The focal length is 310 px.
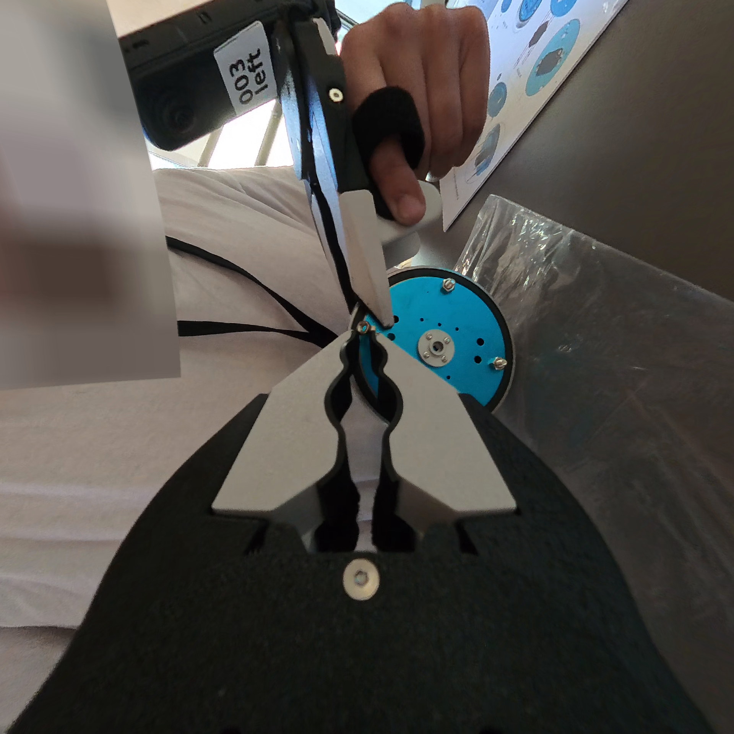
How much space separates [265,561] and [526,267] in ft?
0.65

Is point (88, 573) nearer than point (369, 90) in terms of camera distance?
No

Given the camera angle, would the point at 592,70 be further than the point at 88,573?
No

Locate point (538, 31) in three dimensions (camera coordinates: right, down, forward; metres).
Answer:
(0.129, -0.252, 0.231)

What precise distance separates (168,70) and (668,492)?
0.27 meters

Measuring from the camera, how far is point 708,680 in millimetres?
83

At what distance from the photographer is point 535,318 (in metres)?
0.17

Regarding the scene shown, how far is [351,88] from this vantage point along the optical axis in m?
0.15

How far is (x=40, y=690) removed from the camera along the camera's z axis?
4.2 cm

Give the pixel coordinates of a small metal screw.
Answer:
[362,327]

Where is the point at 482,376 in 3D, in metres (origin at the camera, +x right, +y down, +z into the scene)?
(0.062, 0.005, 0.167)

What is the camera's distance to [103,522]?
0.21 metres

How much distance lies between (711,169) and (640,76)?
0.249 feet

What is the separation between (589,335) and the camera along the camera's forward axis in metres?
0.14

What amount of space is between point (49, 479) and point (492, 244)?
13.80 inches

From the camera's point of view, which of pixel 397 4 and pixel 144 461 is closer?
pixel 397 4

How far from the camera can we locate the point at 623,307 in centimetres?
12.8

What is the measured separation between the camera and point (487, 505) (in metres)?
0.06
